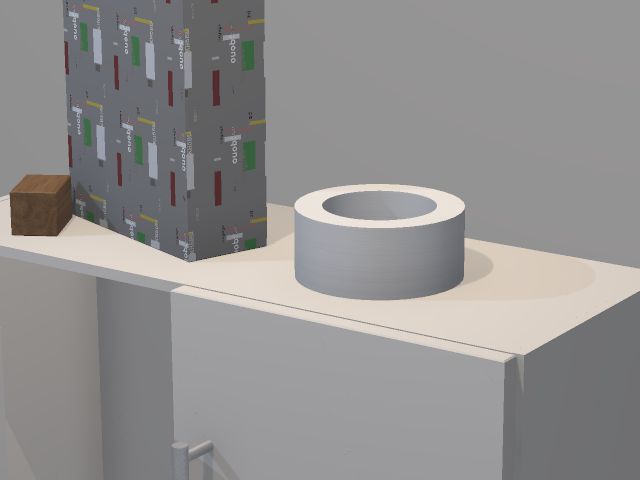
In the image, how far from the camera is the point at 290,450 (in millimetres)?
1284

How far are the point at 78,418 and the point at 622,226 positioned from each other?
3.015m

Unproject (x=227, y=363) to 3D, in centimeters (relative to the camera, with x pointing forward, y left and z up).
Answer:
(129.8, 6.0, -8.0)

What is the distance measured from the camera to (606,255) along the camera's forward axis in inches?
179.26

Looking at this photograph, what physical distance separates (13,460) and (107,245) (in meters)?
0.261

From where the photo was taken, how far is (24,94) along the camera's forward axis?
4.831 meters

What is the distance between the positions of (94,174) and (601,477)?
1.402 ft

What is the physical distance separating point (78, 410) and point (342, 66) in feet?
9.889

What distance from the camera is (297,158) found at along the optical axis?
468.9cm

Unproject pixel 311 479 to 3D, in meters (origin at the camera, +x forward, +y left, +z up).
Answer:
(1.279, 0.005, -0.152)

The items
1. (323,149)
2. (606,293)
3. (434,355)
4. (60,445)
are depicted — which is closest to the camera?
(434,355)

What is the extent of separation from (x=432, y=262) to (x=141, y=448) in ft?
1.474

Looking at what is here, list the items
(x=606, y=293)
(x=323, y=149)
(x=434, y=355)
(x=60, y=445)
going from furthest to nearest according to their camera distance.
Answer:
(x=323, y=149)
(x=60, y=445)
(x=606, y=293)
(x=434, y=355)

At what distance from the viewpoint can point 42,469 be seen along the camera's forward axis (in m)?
1.618

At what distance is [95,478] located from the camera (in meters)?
1.676

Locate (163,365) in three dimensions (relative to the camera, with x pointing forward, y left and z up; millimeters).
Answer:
(1617, 126, -101)

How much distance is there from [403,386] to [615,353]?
0.507 ft

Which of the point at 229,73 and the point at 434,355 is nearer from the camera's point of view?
the point at 434,355

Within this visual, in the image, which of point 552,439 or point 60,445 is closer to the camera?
point 552,439

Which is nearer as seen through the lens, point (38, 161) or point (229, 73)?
point (229, 73)

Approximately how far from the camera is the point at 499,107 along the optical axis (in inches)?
178.26

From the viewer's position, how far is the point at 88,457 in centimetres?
166.4

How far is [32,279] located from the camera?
157.3 centimetres
